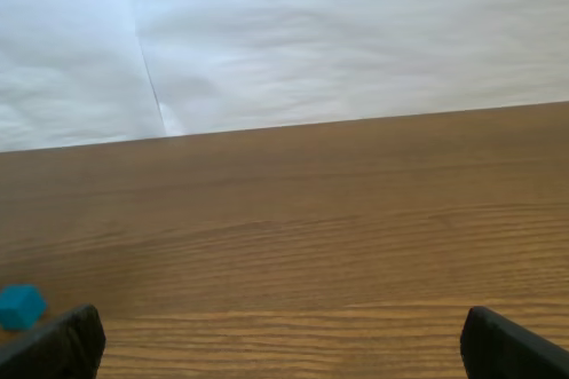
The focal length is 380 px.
> What's the straight-line gap from fingertip to the blue cube?
31 cm
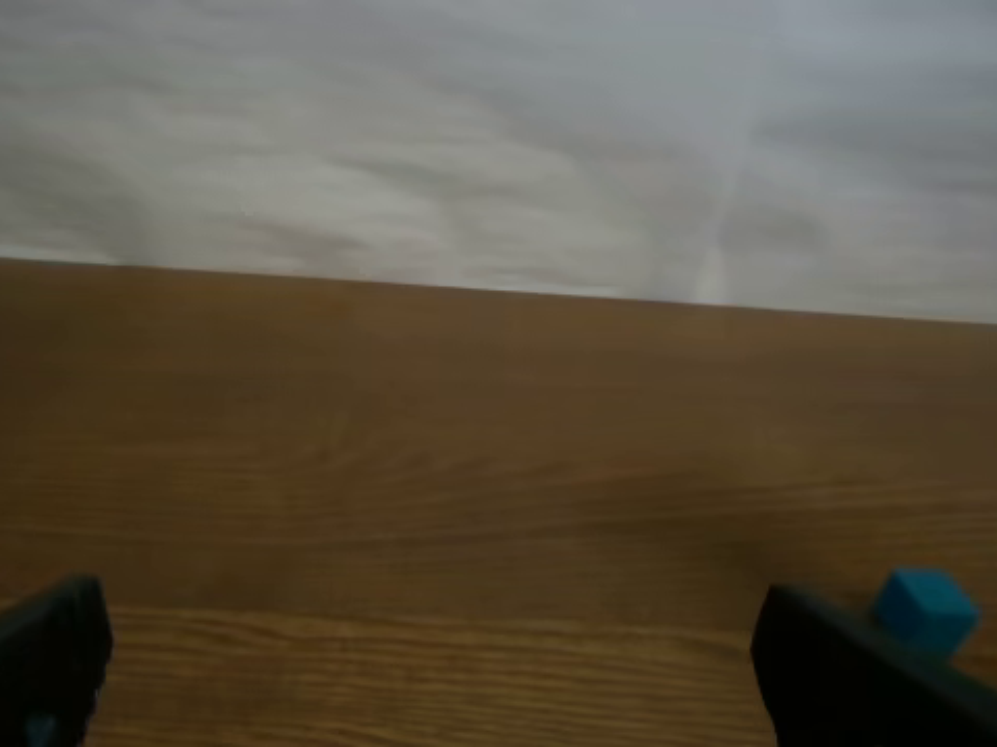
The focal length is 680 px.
> What's the straight-line gap from fingertip to the blue cube?
31 cm
